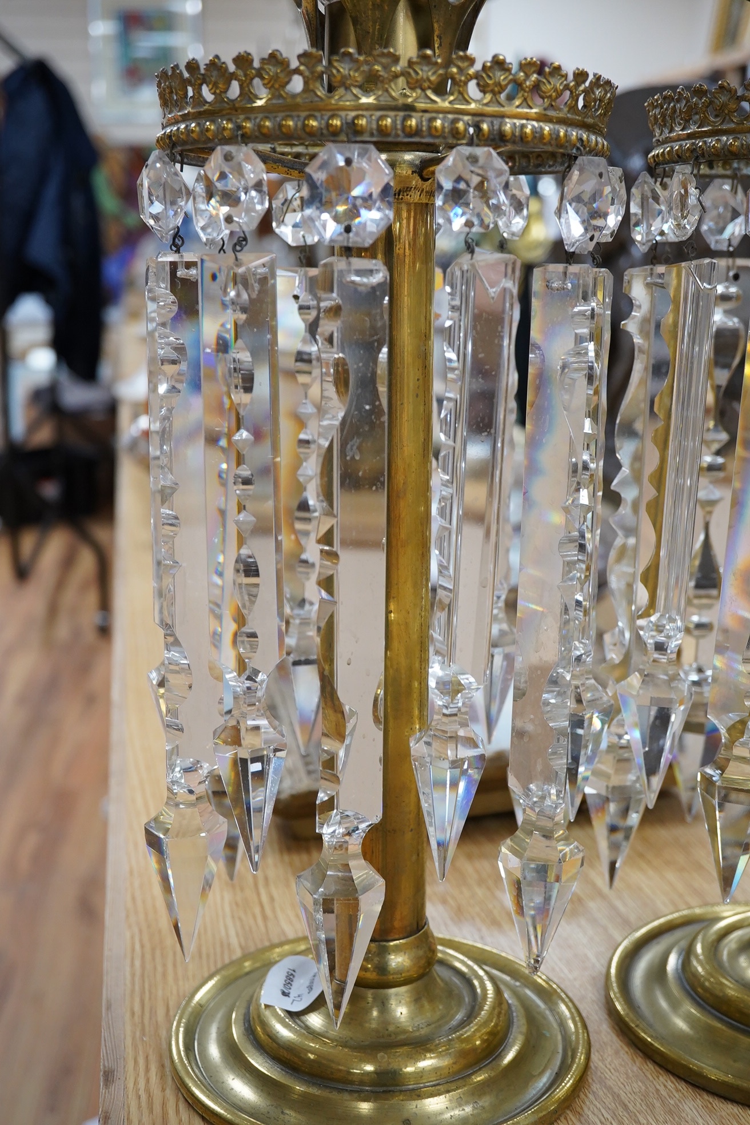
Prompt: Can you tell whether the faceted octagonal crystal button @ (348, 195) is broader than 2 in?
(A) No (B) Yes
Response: A

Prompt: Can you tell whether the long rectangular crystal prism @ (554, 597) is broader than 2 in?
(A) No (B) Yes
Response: A

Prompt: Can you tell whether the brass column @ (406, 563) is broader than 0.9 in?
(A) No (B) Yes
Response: A

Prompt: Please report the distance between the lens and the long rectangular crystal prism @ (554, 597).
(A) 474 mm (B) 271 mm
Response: A

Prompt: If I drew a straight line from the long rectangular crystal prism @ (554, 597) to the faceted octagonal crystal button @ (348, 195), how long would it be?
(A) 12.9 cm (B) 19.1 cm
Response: A

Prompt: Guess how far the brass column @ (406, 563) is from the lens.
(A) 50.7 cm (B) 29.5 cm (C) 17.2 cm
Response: A

